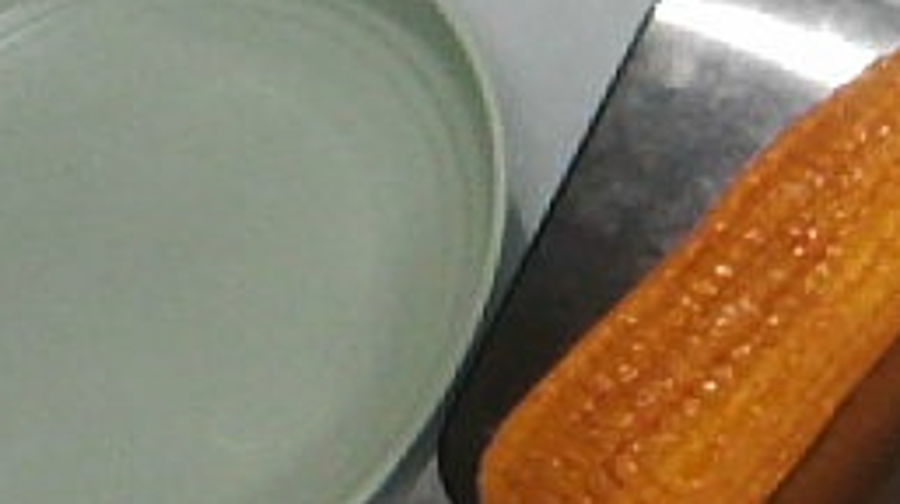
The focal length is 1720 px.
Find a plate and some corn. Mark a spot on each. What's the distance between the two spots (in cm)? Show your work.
Plate: pixel (99, 278), depth ≈ 41.3 cm
Corn: pixel (635, 463), depth ≈ 29.5 cm
Gap across the image ≈ 13.5 cm
Depth gap = 41.3 − 29.5 = 11.8 cm
Distance = √(gap across the image² + depth gap²) = √(13.5² + 11.8²) = 17.9 cm
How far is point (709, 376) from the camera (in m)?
0.302
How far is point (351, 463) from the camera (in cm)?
37.3
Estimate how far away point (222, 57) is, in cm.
43.4
